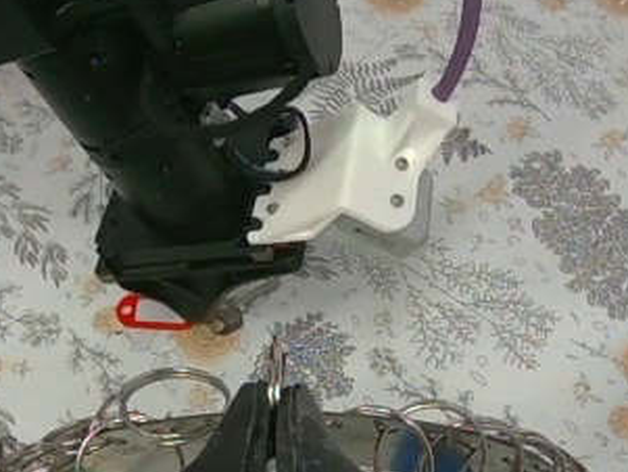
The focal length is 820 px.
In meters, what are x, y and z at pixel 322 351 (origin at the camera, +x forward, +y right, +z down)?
(0.463, 0.005, 0.066)

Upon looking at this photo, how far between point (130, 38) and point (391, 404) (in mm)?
250

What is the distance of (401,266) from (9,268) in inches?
9.37

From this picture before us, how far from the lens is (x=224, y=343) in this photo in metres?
0.465

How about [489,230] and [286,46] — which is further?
[489,230]

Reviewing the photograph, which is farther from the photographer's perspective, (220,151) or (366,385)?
(366,385)

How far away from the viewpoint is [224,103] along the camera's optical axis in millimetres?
321

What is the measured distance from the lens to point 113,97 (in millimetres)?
304

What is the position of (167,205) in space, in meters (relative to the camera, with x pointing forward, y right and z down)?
(0.355, -0.064, -0.013)

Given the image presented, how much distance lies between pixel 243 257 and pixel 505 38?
329 mm

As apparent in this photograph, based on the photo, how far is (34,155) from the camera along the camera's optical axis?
53.9 centimetres

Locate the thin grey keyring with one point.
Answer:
[462,456]

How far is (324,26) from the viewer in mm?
297

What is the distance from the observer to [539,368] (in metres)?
0.461

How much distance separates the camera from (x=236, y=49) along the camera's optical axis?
0.288 m

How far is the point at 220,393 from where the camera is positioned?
0.447m

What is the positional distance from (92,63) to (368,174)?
4.65 inches

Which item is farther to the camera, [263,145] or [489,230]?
[489,230]
